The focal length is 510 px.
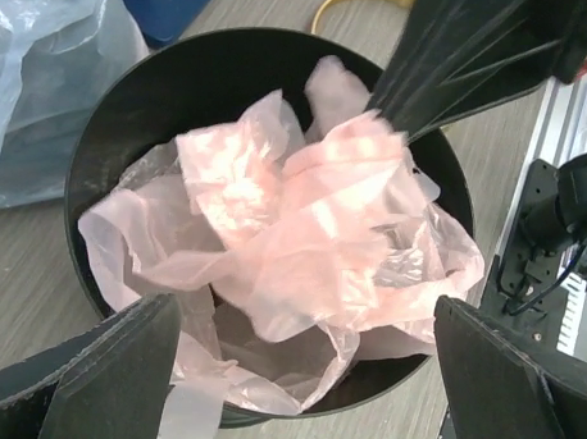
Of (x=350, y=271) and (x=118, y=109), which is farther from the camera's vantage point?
(x=118, y=109)

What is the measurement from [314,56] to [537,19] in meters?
0.157

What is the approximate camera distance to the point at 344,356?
7.83 inches

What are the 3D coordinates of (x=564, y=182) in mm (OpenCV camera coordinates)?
(285, -39, 515)

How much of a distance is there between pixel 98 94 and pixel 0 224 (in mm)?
177

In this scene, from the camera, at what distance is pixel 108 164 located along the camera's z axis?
0.937 ft

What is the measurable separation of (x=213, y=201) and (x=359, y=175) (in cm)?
5.2

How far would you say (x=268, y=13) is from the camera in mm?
629

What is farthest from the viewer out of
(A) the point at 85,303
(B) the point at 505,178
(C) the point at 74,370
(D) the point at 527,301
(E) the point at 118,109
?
(B) the point at 505,178

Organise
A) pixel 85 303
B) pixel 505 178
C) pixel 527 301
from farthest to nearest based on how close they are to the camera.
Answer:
1. pixel 505 178
2. pixel 527 301
3. pixel 85 303

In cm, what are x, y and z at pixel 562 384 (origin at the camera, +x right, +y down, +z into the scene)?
(4.3, 2.7, 7.7)

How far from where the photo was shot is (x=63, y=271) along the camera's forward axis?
1.522 feet

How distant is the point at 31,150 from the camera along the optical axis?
38.9 centimetres

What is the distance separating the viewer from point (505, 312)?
1.830 feet

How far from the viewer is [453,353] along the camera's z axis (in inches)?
4.93

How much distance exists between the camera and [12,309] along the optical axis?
44.3cm

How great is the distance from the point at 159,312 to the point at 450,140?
563 millimetres

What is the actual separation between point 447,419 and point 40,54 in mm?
474

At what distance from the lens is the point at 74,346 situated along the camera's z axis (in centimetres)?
10.1

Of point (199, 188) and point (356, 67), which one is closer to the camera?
point (199, 188)

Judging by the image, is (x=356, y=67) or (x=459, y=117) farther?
(x=356, y=67)

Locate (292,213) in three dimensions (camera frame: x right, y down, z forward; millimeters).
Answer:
(0, -2, 170)

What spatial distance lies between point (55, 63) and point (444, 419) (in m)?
0.464
